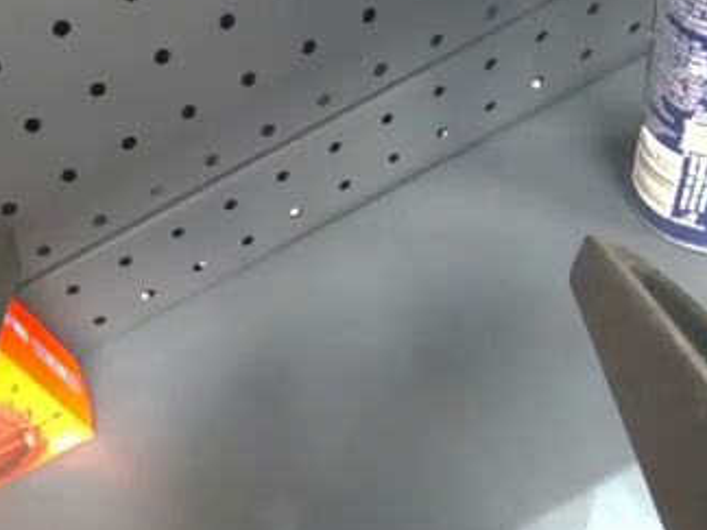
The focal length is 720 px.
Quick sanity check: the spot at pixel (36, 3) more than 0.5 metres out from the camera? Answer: No.
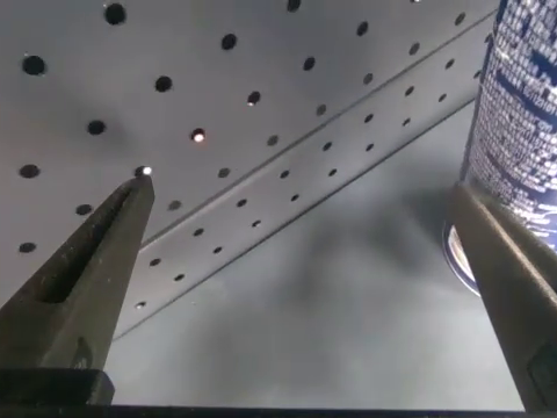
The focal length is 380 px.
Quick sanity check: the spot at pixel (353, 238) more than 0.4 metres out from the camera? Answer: No.
